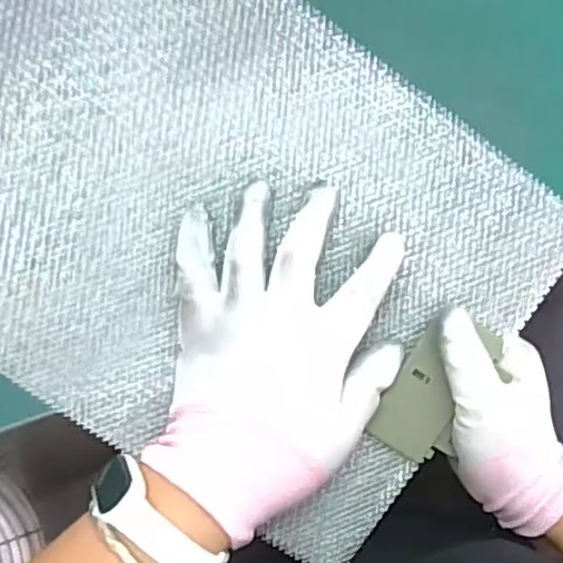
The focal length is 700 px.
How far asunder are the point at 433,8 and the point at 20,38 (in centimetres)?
22.3

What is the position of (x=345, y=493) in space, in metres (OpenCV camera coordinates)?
(0.036, 0.121, 0.389)

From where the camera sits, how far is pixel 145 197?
0.412m

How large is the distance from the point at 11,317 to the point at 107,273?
5.2cm

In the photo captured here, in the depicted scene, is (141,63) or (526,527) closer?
(526,527)

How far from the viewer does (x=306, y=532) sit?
1.273ft

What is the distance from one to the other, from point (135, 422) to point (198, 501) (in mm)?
79

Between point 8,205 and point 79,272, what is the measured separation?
48 millimetres

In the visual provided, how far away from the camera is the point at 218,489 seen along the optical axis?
33.2cm

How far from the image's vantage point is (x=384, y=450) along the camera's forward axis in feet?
1.277

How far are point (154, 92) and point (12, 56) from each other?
0.232 feet

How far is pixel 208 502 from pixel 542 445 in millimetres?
184

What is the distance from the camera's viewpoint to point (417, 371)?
15.09 inches

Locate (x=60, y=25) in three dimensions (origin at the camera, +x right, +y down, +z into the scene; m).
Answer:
(-0.107, -0.128, 0.424)

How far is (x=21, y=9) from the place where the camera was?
425 millimetres

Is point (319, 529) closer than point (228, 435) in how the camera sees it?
No

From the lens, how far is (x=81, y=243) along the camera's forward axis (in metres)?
0.411

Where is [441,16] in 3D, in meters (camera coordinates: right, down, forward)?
(0.097, -0.154, 0.432)

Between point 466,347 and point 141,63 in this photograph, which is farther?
point 141,63

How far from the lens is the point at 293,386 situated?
35.5cm

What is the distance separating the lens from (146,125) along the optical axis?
0.416 meters
